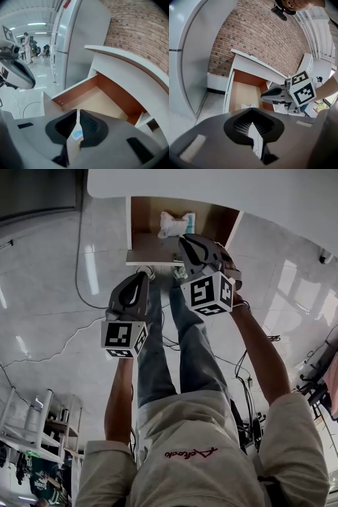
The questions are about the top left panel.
larger camera distance the spot at pixel <64, 71> or the spot at pixel <58, 109>	the spot at pixel <64, 71>
depth to the tall white cabinet at <78, 43>	41.7 centimetres
3D distance between the spot at pixel <39, 63> and the tall white cabinet at <78, 43>	252.6 centimetres
closer to viewer the spot at pixel <39, 63> vs the spot at pixel <92, 69>	the spot at pixel <92, 69>
depth to the spot at pixel <47, 100>	16.6 centimetres
the spot at pixel <93, 111> or the spot at pixel <102, 87> farther away	the spot at pixel <102, 87>
